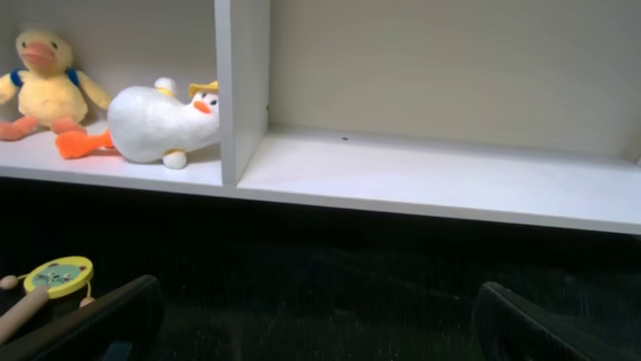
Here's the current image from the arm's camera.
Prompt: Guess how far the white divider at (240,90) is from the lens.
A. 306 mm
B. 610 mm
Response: A

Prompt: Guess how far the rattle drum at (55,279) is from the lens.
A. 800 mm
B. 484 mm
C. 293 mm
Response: C

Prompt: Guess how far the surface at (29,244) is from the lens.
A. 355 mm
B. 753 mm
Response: A

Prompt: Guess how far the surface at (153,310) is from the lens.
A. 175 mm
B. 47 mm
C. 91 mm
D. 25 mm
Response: C

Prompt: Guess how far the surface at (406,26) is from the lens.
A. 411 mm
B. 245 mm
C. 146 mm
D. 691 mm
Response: A

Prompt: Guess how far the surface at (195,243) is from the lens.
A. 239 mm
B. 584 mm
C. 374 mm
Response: C

